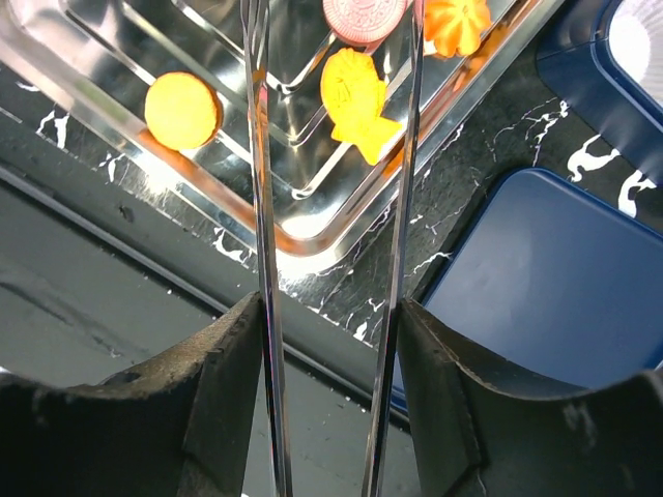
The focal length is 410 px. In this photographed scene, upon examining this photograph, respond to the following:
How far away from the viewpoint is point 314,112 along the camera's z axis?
0.788 ft

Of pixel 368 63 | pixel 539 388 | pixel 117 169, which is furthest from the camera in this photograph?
pixel 117 169

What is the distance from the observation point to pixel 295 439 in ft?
1.002

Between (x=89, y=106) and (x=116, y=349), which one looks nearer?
(x=89, y=106)

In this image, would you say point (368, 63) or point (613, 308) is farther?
point (613, 308)

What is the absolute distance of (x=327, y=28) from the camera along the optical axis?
0.745 ft

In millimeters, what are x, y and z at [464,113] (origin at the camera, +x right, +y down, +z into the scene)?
(74, -80, 231)

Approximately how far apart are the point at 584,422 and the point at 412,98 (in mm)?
224

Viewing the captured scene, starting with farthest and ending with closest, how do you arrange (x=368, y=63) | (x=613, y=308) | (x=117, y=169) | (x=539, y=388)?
(x=613, y=308) → (x=117, y=169) → (x=368, y=63) → (x=539, y=388)

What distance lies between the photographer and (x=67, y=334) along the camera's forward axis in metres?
0.278

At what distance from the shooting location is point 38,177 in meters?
0.268

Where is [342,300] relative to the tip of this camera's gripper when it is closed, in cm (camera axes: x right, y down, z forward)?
(0.6, 1.3, 12.7)

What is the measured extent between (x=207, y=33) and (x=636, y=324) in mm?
338

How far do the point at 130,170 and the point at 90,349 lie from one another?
0.130 metres

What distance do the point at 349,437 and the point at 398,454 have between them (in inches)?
1.58

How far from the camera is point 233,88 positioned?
0.236 meters

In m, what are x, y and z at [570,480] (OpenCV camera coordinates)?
(0.026, 0.026, 0.045)

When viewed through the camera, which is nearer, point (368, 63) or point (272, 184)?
point (368, 63)

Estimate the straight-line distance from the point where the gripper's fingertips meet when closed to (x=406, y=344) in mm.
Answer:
33

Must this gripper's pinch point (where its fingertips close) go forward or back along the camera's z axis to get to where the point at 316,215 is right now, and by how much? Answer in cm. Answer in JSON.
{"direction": "forward", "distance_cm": 10.9}

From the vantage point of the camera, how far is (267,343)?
0.478ft

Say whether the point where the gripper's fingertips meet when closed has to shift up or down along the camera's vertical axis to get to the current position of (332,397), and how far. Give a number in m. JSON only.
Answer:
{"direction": "down", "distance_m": 0.086}

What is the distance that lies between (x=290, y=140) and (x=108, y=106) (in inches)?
4.28

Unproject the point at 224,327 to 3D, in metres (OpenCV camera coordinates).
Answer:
(-0.030, 0.020, 0.109)

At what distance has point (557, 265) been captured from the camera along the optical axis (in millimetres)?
269

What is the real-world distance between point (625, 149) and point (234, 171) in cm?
23.6

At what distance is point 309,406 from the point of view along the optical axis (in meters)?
0.298
